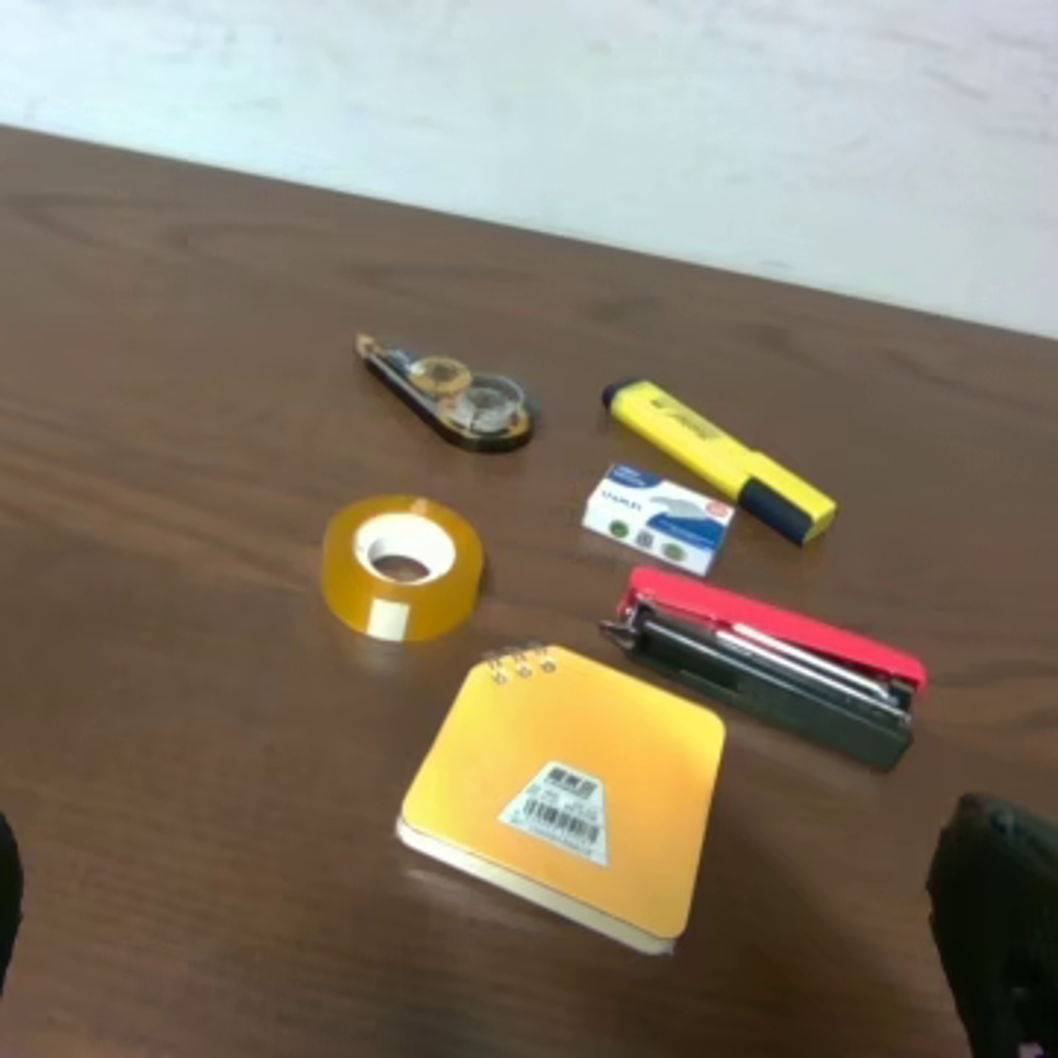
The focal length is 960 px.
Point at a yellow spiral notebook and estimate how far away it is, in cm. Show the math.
Pixel: (559, 797)
Opposite edges: (444, 726), (701, 842)
Apparent size = sqrt((701 - 444)^2 + (842 - 726)^2) = 282 px
True size ≈ 7.8 cm
Depth = focal length * true size / apparent size = 960 * 7.8 / 282 = 26.6 cm
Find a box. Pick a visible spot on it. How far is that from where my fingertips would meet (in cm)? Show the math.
Where the fingertips would meet: pixel (459, 875), depth ≈ 9.5 cm
Box: pixel (650, 512), depth ≈ 36.8 cm
Forward = object depth - fingertip depth = 36.8 - 9.5 = 27.3 cm
Right of the fingertips ≈ 7.3 cm
Down from the fingertips ≈ -3.9 cm
Distance = sqrt(forward^2 + right^2 + down^2) = sqrt(27.3^2 + 7.3^2 + (-3.9)^2) = 28.5 cm
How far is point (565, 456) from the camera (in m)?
0.414
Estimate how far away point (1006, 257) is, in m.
0.558
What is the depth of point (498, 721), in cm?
28.3
